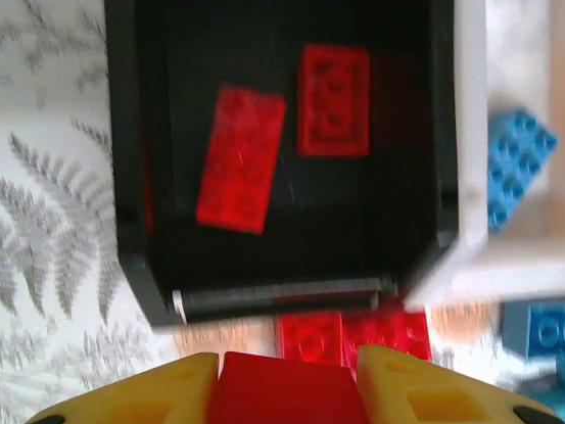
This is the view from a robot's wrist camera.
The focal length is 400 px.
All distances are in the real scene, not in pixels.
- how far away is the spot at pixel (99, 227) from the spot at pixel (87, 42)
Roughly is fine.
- 9 centimetres.
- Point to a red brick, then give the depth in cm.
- (286, 420), 8 centimetres
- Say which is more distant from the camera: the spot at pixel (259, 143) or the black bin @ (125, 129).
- The spot at pixel (259, 143).
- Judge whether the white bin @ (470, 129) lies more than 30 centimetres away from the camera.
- No.
